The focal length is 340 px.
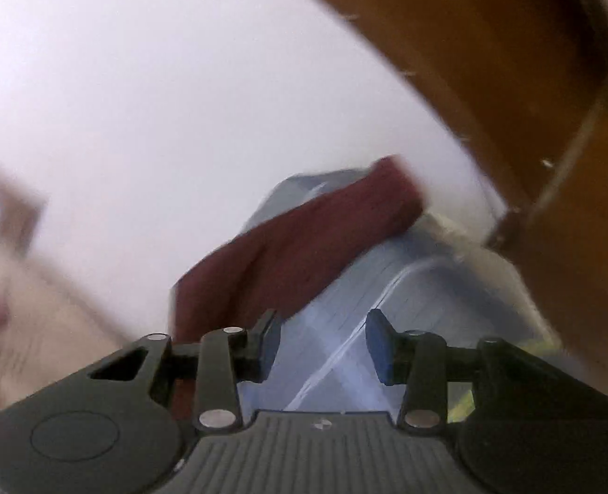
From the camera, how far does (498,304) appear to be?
0.218 metres

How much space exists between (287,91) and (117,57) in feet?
0.863

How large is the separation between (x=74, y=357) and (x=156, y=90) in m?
0.515

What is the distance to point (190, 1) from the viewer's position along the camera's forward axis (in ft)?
1.273

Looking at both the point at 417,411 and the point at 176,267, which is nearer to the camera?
the point at 417,411

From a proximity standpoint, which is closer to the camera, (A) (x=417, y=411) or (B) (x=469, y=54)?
(A) (x=417, y=411)

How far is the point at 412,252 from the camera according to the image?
0.292 meters

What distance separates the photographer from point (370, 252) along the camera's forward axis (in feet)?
1.041

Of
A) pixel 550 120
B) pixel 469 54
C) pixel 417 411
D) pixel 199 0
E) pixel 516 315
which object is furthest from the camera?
pixel 550 120

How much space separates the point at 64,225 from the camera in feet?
1.522

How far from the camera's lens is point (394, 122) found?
0.534 m

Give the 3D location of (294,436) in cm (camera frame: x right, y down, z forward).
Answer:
(-0.2, 3.4, 5.5)

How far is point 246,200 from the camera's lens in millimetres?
527

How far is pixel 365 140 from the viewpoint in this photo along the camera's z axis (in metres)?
0.535

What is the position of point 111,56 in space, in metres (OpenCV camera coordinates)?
(-0.281, -0.272, 0.391)

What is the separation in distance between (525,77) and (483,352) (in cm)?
71.9

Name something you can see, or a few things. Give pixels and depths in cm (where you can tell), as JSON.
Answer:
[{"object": "white wall", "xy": [162, 86], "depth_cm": 43.1}, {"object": "garment", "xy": [307, 240]}, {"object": "bedsheet", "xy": [419, 287], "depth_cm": 25.2}]

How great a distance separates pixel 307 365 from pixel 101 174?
0.406 meters
